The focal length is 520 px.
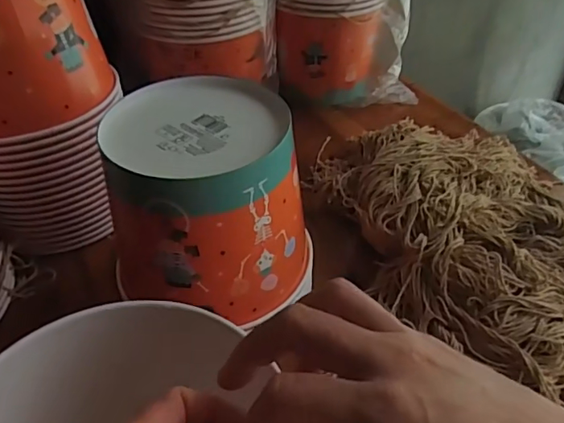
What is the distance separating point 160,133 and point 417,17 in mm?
888

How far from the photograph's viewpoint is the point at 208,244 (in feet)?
1.108

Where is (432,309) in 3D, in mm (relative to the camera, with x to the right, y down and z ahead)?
(116, 76, 395)

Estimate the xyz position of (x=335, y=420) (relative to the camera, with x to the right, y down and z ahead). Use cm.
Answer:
(2.0, 7.8, 19.1)

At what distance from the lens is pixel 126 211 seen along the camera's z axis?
351mm

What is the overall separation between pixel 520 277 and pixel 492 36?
3.077 feet

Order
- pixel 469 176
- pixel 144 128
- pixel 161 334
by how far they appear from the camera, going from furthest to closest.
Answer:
1. pixel 469 176
2. pixel 144 128
3. pixel 161 334

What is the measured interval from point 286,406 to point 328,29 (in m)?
0.513

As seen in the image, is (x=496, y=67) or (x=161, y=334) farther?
(x=496, y=67)

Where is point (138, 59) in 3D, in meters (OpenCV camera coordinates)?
(-0.158, -0.168, 0.578)

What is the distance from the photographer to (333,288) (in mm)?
227

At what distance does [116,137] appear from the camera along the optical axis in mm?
344

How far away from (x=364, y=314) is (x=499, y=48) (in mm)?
1169

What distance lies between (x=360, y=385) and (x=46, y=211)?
1.224 feet

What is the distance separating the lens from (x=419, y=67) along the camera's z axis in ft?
3.785

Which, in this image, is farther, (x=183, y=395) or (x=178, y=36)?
(x=178, y=36)

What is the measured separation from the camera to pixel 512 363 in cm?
35.2

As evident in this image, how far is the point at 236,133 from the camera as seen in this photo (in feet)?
1.173

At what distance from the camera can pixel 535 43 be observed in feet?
4.111

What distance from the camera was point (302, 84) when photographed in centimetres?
68.5

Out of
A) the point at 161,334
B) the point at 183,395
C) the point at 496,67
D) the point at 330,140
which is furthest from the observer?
the point at 496,67

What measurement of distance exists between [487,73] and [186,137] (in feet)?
3.550

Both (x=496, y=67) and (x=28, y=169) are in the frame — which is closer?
(x=28, y=169)
